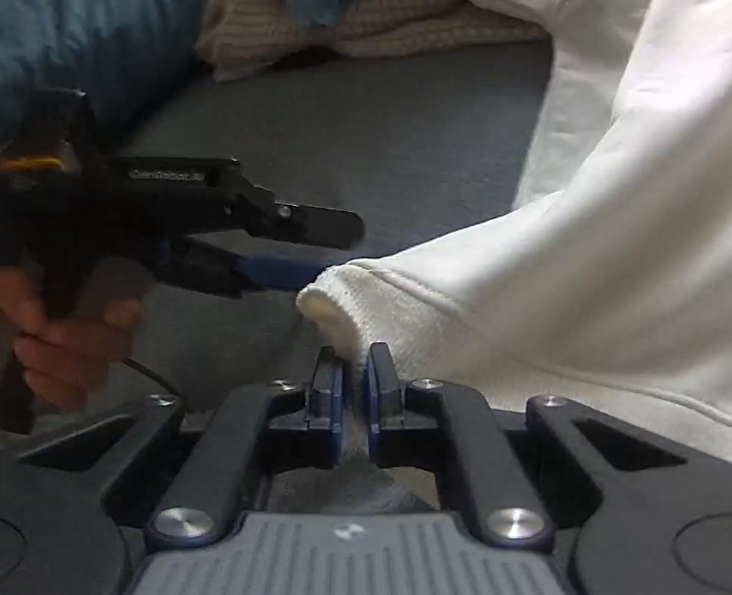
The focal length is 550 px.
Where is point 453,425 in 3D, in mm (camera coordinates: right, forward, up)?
(13, 85, -20)

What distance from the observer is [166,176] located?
24.9 cm

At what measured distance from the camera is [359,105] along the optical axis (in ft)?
1.568

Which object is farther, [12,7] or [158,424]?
[12,7]

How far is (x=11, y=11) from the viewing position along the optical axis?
21.70 inches

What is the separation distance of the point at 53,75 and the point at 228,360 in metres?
0.453

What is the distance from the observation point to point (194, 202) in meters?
0.251

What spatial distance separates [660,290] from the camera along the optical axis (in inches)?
7.84

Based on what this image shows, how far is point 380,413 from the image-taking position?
10.2 cm

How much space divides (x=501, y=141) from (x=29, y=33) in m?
0.574

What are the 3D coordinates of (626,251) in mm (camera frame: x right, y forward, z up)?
(97, 196, 15)

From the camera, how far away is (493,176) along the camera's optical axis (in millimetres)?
357

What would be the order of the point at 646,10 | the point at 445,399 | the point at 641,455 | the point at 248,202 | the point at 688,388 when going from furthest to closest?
the point at 646,10, the point at 248,202, the point at 688,388, the point at 445,399, the point at 641,455

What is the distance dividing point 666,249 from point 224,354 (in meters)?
0.267

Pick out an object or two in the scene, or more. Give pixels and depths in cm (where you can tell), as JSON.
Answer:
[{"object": "white sweatshirt", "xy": [716, 227]}, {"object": "blue duvet", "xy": [22, 46], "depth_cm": 53.9}, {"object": "grey bed", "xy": [399, 136], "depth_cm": 42.6}]

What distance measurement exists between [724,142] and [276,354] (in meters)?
0.283

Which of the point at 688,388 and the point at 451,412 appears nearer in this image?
the point at 451,412

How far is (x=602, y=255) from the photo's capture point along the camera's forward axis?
0.627ft
